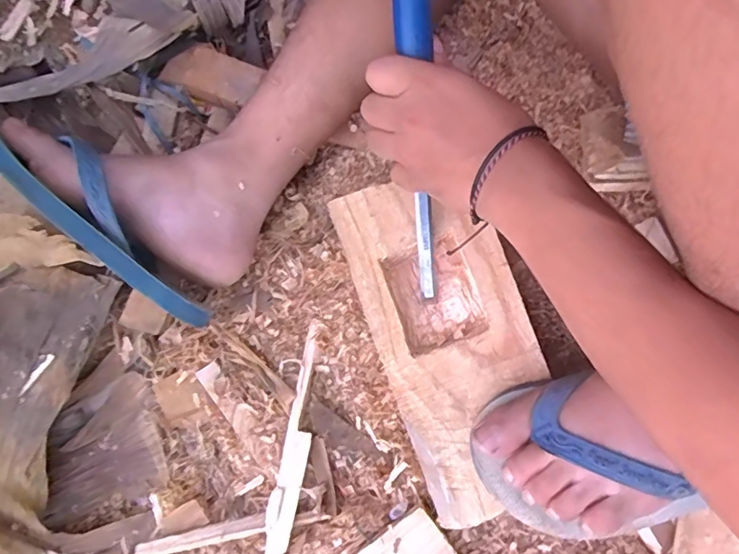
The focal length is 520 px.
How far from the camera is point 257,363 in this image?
0.46 meters

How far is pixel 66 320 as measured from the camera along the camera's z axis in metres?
0.46

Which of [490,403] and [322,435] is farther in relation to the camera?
[322,435]

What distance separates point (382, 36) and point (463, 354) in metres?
0.26

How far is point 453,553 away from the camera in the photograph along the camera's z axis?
1.360ft

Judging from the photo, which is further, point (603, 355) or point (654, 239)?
point (654, 239)

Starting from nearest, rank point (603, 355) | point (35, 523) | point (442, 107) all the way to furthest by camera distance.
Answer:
point (603, 355), point (442, 107), point (35, 523)

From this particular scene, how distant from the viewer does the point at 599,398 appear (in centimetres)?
32.7

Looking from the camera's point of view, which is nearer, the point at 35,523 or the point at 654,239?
the point at 654,239

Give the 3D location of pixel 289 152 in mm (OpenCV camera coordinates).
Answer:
(-66, -102, 433)

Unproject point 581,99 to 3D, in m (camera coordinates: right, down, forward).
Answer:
(0.183, -0.153, 0.453)

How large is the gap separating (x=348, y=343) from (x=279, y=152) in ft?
0.56

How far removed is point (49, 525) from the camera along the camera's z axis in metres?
0.49

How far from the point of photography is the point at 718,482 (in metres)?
0.20

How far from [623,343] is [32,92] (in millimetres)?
517

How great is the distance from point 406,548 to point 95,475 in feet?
1.00

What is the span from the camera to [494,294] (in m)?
0.39

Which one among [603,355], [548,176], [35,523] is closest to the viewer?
[603,355]

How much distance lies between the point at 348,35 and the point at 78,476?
0.47 meters

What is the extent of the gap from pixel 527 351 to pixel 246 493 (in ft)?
0.88

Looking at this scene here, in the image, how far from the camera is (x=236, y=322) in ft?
1.53

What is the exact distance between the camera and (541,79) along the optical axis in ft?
1.54

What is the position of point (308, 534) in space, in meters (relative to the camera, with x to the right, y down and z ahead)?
(-0.051, 0.213, 0.434)
